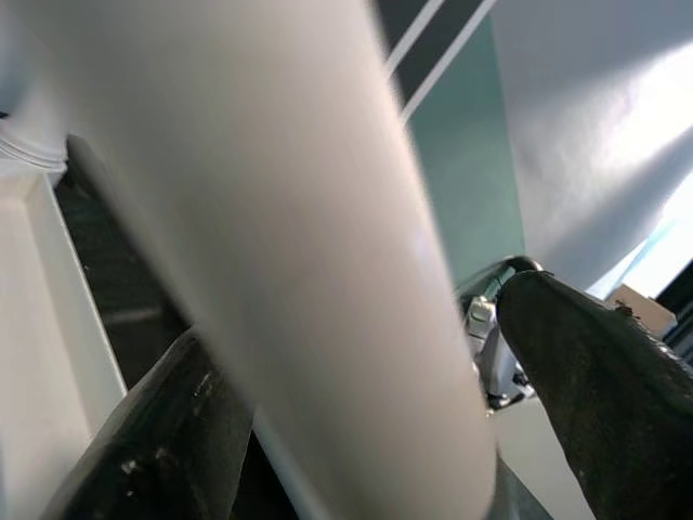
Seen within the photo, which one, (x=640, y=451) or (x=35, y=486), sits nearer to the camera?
(x=640, y=451)

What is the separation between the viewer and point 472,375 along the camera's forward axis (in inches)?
2.66

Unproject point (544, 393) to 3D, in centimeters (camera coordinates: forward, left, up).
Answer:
(8.2, -3.6, -2.5)

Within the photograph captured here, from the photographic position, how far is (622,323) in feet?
0.232

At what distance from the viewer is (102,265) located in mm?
326

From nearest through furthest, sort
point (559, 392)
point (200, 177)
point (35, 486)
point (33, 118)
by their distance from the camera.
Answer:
point (200, 177) → point (559, 392) → point (35, 486) → point (33, 118)

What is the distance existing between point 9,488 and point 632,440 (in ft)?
0.702

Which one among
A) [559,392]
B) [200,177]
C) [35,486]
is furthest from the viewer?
[35,486]

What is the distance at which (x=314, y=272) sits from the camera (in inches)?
2.27

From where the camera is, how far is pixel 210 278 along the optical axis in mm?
62

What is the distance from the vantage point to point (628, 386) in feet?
0.211

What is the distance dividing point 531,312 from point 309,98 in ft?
0.205

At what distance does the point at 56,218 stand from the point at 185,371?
0.270 m

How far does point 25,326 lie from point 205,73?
23.9 cm

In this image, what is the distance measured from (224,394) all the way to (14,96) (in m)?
0.305

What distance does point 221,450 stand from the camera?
72mm

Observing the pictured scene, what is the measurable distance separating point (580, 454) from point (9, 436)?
21.9cm

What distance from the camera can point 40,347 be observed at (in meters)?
0.222

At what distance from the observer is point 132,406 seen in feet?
0.208

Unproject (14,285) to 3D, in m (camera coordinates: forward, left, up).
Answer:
(0.242, 0.188, -0.015)

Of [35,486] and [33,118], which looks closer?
[35,486]

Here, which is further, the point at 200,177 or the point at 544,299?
the point at 544,299

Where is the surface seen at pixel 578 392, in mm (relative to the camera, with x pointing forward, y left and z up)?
(74, -38, -23)
